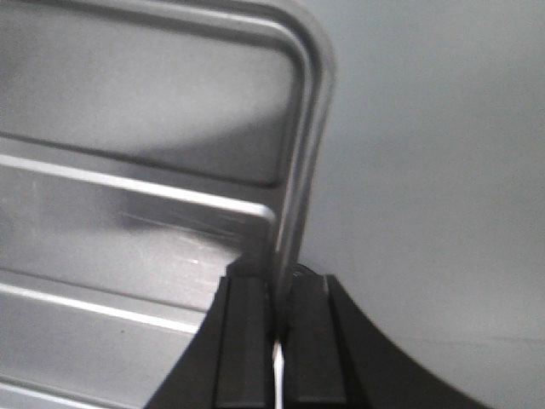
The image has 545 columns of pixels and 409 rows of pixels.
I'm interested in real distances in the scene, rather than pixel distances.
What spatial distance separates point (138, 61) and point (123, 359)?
0.107 meters

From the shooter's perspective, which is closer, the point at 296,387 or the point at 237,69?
the point at 296,387

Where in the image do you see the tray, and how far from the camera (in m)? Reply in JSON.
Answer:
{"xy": [129, 170], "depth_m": 0.133}

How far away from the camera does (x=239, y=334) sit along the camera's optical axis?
84 mm

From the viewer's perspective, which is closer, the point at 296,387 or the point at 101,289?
the point at 296,387

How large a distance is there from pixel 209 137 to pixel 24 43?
6.4 cm

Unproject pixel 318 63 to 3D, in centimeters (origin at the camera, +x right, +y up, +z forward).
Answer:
(1.3, 3.6, 12.0)

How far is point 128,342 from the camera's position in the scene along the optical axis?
0.511 ft

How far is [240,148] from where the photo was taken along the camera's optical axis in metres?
0.128

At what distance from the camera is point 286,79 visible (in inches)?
4.83

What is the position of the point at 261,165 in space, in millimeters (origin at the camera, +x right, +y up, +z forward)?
(-3, 8, 128)

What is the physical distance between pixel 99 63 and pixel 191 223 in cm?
5.7

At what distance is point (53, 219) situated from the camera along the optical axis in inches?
5.57

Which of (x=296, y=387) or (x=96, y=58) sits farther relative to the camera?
(x=96, y=58)

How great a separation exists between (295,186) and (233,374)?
0.064m

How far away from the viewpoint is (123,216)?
13.8 cm

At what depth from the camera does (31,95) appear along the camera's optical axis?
0.438 ft

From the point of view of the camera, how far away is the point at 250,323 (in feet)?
0.287
